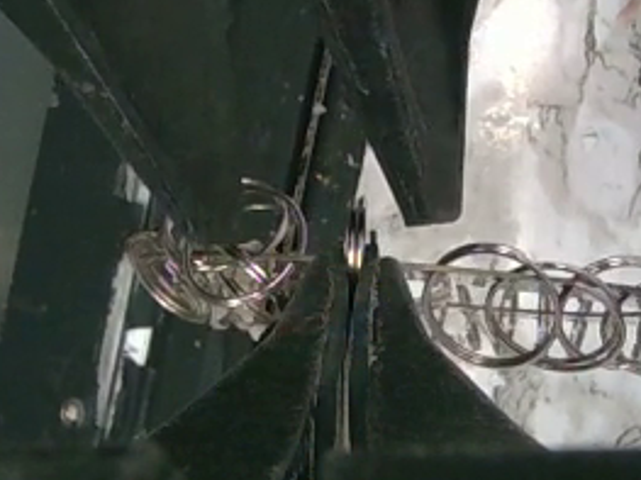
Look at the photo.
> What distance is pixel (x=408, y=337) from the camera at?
Approx. 109 millimeters
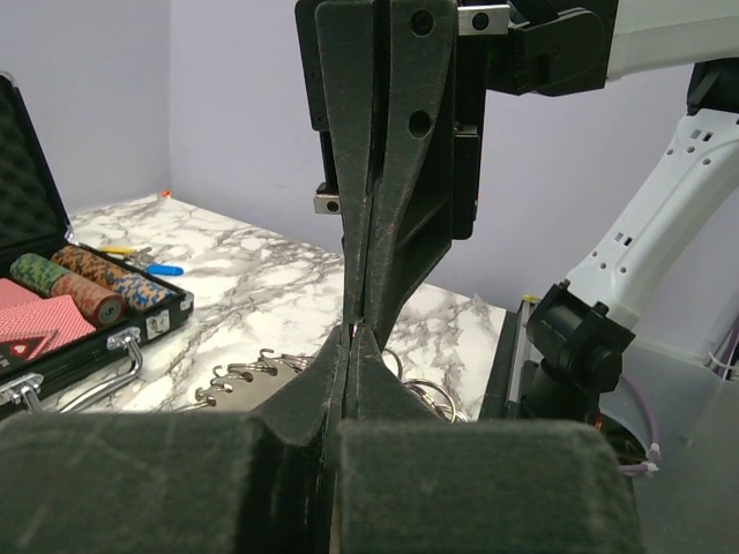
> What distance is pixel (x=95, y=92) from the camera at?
Approx. 726 millimeters
